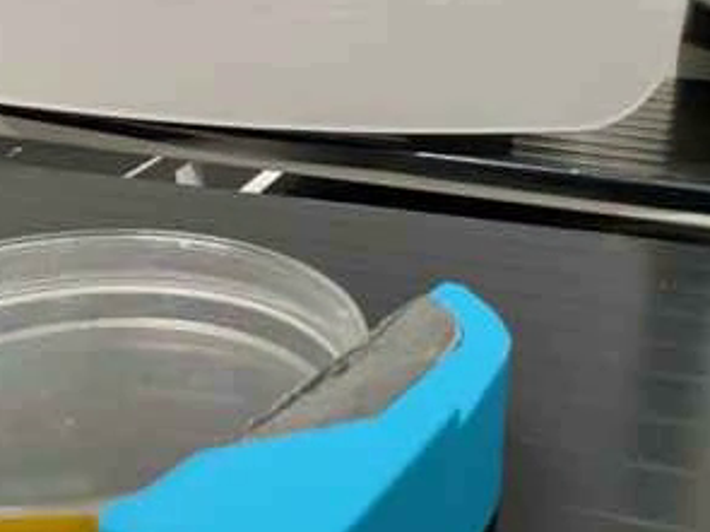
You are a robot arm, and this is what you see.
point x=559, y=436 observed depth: 19.3 centimetres
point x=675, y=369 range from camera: 21.4 centimetres
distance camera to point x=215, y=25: 34.7 centimetres
